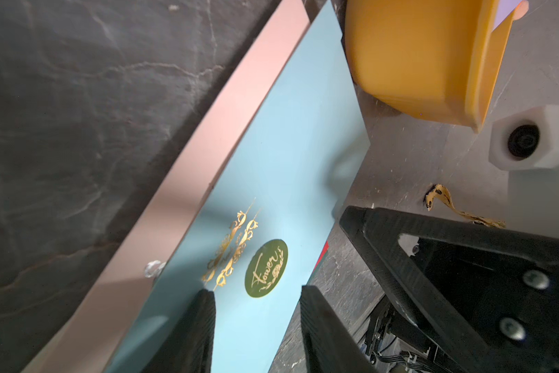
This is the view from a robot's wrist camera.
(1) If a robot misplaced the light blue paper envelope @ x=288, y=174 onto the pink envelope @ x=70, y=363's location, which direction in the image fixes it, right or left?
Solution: Right
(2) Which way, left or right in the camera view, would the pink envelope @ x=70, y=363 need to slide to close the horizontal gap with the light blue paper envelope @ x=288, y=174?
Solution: Right
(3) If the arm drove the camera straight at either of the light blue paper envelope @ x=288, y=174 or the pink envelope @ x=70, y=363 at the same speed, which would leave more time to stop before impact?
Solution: The light blue paper envelope
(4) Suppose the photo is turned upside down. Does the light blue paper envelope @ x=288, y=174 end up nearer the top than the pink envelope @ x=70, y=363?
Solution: No
